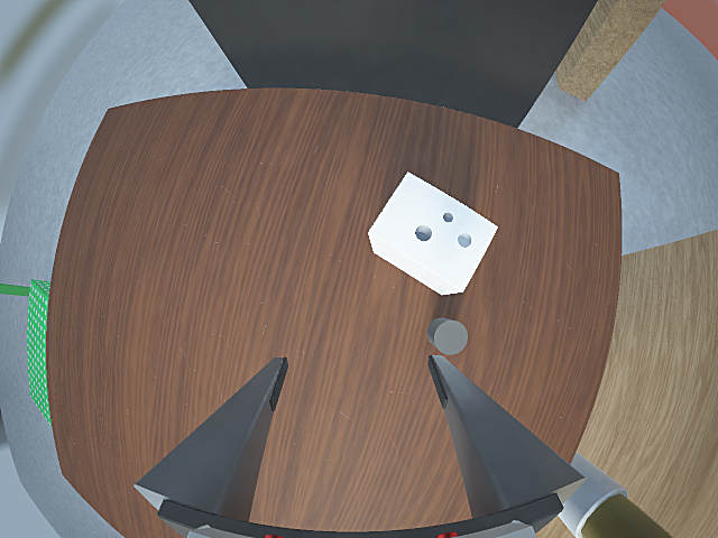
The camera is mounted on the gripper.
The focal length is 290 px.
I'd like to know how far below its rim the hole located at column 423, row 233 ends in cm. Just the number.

1.9

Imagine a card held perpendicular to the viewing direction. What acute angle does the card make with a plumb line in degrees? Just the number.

81

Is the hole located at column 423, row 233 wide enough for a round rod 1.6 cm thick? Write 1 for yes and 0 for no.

0

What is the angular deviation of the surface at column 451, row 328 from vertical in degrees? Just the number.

90

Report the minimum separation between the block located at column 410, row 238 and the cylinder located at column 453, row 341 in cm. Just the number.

2.0

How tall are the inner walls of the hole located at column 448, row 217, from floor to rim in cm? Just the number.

1.0

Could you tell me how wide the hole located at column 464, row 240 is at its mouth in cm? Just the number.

0.9

